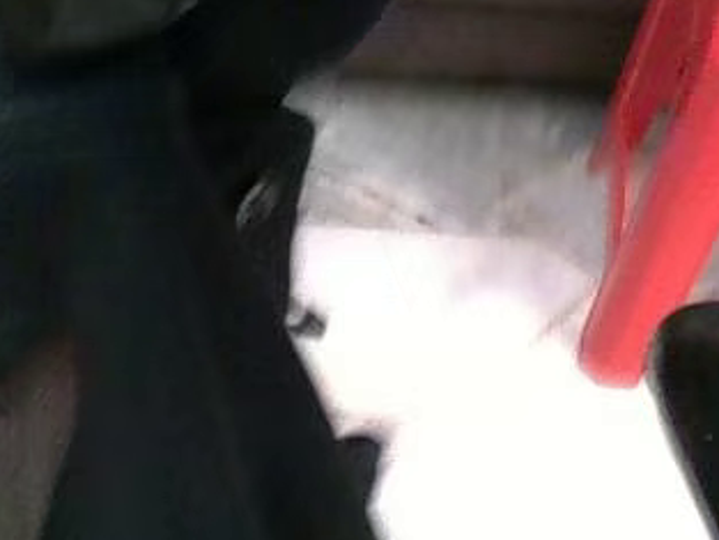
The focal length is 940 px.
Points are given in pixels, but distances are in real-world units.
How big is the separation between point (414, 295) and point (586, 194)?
0.245 m

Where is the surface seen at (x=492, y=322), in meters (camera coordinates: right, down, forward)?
(0.140, 0.058, 1.010)

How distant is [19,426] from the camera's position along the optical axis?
0.080 m

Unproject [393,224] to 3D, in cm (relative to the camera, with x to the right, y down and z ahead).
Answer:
(3.8, -5.1, 109.4)

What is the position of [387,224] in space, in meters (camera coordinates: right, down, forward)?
(0.030, -0.051, 1.094)

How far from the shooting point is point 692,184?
0.801 meters

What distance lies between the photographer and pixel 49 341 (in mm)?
92

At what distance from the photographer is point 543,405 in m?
0.954

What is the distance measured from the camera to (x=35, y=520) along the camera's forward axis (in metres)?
0.085

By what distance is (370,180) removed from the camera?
113.7 centimetres

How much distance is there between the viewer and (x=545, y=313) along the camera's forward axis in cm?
101.5

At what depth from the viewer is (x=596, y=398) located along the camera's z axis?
3.139ft

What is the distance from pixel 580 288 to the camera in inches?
40.54
